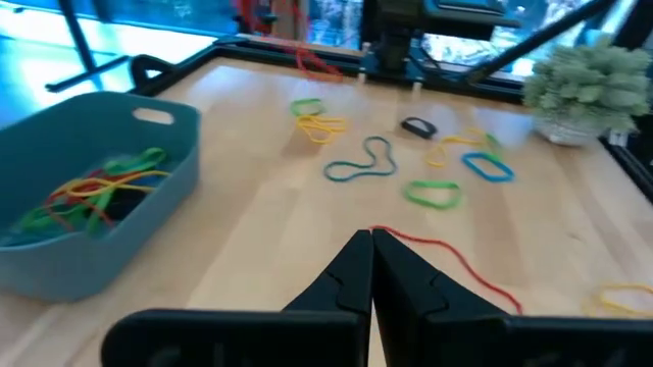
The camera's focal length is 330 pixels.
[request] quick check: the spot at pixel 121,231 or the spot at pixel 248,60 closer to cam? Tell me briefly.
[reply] That would be the spot at pixel 121,231.
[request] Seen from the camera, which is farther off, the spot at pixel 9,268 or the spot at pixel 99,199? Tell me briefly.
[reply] The spot at pixel 99,199, by depth.
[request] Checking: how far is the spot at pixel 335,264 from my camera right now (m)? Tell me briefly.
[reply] The camera is 0.078 metres from the spot at pixel 335,264.
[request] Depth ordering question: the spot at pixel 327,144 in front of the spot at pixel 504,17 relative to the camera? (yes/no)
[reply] yes
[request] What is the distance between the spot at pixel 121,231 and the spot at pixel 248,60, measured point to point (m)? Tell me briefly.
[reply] Around 0.532 metres, point to point.
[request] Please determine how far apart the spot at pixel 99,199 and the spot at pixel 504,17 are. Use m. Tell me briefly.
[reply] 1.038 metres or so.
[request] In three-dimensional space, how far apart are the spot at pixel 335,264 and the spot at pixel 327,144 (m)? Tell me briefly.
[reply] Roughly 0.393 metres.
